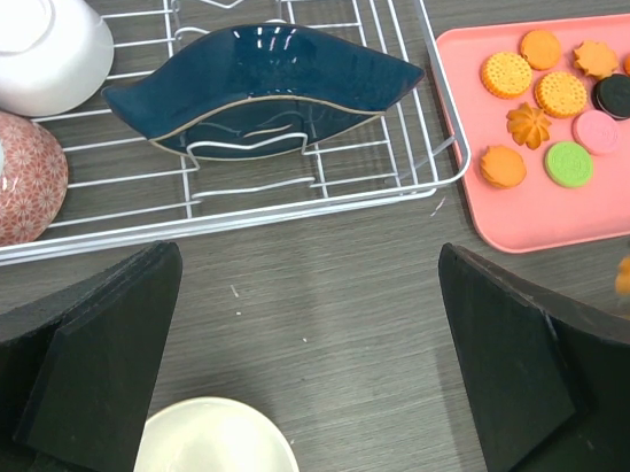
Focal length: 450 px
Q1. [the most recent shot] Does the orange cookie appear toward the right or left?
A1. right

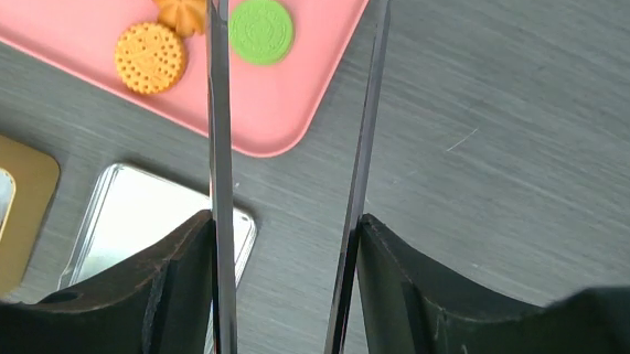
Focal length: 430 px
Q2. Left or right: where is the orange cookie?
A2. left

